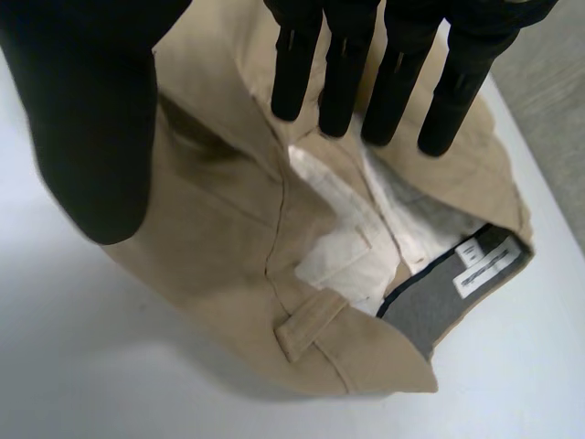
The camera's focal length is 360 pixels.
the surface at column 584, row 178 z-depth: 0.545 metres
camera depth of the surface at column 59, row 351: 0.155 metres
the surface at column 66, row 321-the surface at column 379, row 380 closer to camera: the surface at column 66, row 321
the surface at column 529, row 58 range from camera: 0.601 metres
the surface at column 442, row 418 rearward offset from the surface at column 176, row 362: 0.060 metres
